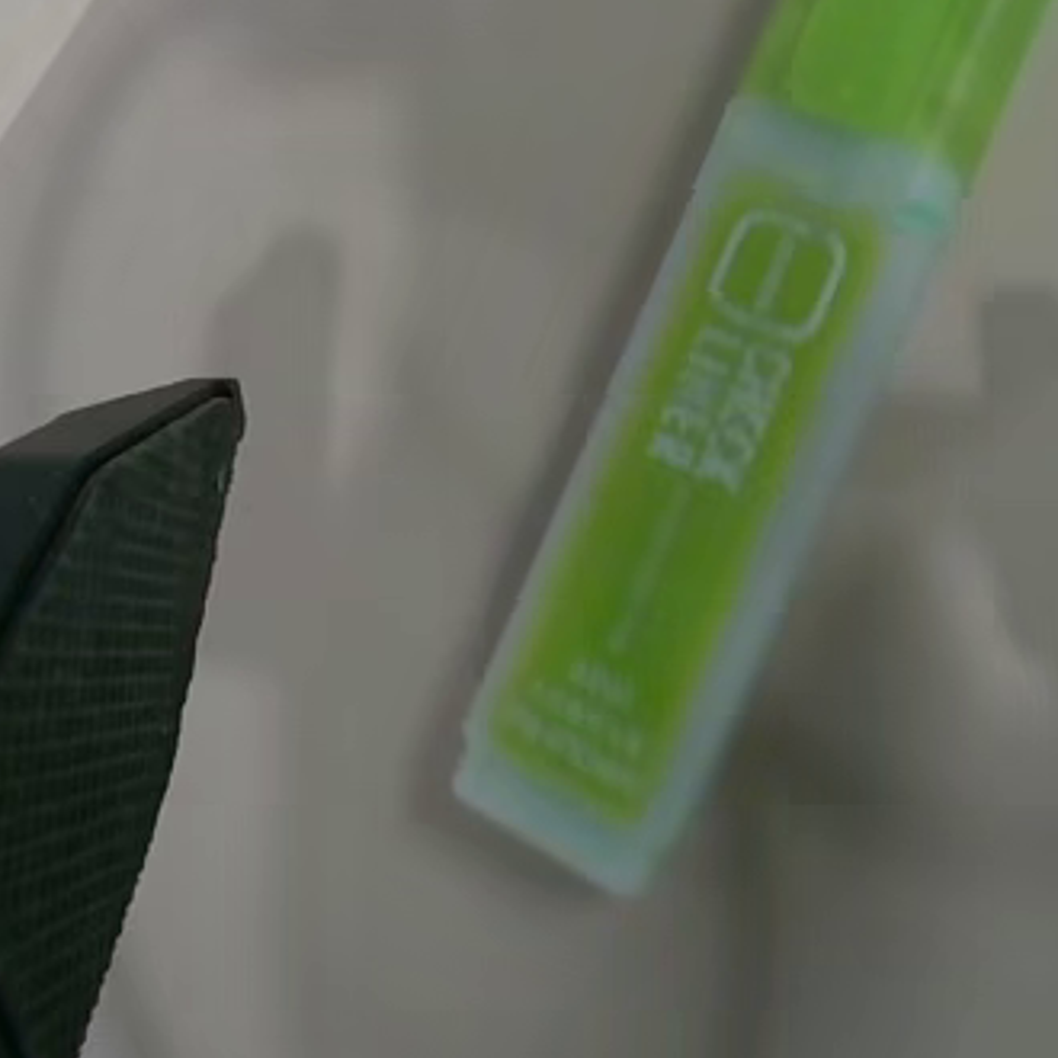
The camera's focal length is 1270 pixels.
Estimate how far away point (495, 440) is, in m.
0.15
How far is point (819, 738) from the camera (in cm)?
12.9
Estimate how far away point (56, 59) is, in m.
0.20
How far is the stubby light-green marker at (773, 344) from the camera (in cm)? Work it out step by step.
True span ≈ 2.4 cm
Opposite edges: (655, 292), (875, 389)
Span in the image = sqrt((875 - 655)^2 + (389 - 292)^2) = 240 px
Depth = focal length * true span / span in the image = 1270 * 2.4 / 240 = 12.7 cm
